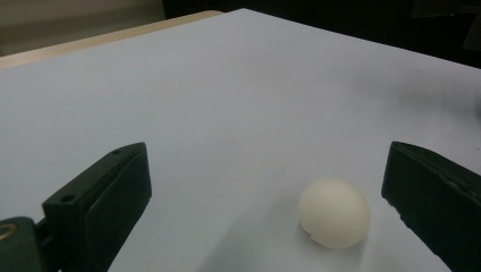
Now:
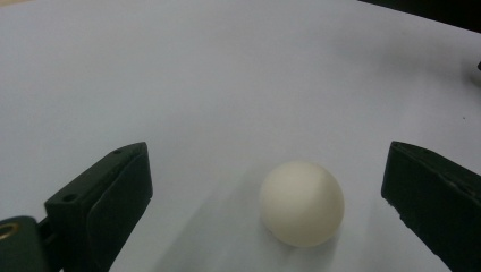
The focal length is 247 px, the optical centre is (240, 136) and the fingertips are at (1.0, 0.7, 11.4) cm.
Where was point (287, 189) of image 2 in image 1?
[323, 198]
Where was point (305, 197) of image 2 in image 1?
[338, 205]
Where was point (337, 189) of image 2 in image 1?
[364, 201]
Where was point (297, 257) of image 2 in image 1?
[332, 258]
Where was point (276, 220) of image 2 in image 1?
[314, 223]
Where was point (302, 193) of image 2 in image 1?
[335, 201]
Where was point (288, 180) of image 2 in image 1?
[323, 192]
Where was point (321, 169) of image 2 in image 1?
[350, 185]
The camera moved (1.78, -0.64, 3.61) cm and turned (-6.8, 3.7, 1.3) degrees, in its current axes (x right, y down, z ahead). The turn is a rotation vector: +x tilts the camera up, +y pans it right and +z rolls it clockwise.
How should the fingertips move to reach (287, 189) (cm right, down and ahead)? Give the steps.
Match in image 1: (323, 198)
Lens distortion: small
Without the rotation = (323, 198) rotated by (6.8, -3.7, -1.3) degrees = (305, 165)
Disparity in y = 165 − 189 = -24 px
Pixels from centre = 165 − 136 = 29 px
Depth = (focal length × move down − pixels from centre × move ahead) / disparity = (247 × (-0.64) − 29 × 3.61) / (-24) = (-158.08 − 104.69) / (-24) = -262.77 / (-24) = 10.9 cm
Right of the camera = (x − centre x) × depth / focal length = (287 − 240) × 10.9 / 247 = 2.1 cm
Down from the camera = (y − centre y) × depth / focal length = (189 − 136) × 10.9 / 247 = 2.3 cm
From the fingertips = (right, down, depth) − fingertips = (2.1, 2.3, 10.9) − (1.0, 0.7, 11.4) = (1.1, 1.6, -0.5) cm
Is that point where the fingertips would close? maybe
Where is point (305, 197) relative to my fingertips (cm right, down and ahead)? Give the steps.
Match in image 1: (338, 205)
Lens distortion: small
Without the rotation = (338, 205) rotated by (6.8, -3.7, -1.3) degrees = (319, 171)
Disparity in y = 171 − 197 = -26 px
Pixels from centre = 171 − 136 = 35 px
Depth = (focal length × move down − pixels from centre × move ahead) / disparity = (247 × (-0.64) − 35 × 3.61) / (-26) = (-158.08 − 126.35) / (-26) = -284.43 / (-26) = 10.9 cm
Right of the camera = (x − centre x) × depth / focal length = (305 − 240) × 10.9 / 247 = 2.9 cm
Down from the camera = (y − centre y) × depth / focal length = (197 − 136) × 10.9 / 247 = 2.7 cm
From the fingertips = (right, down, depth) − fingertips = (2.9, 2.7, 10.9) − (1.0, 0.7, 11.4) = (1.9, 2.0, -0.5) cm
Is that point where the fingertips would close? maybe
